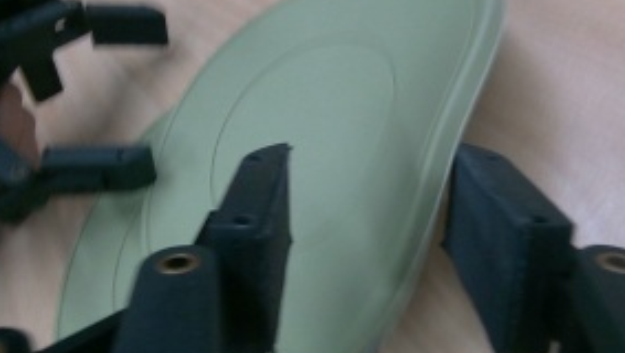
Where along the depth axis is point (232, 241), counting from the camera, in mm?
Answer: About 74 millimeters
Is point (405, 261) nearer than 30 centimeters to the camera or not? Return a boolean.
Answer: True
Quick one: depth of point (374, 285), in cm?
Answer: About 11.4 centimeters
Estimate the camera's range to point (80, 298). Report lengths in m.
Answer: About 0.208 meters
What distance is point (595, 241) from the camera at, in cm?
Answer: About 12.1 centimeters
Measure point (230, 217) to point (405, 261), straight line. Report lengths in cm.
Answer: About 5.1 centimeters
